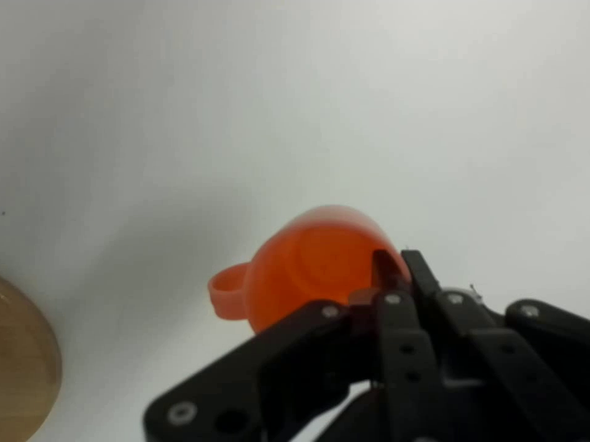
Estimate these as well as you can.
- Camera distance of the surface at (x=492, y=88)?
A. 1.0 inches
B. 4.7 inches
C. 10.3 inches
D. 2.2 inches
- C
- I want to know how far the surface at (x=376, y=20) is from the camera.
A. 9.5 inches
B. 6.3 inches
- A
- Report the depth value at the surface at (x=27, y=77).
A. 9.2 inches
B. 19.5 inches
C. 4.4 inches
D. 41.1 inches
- A
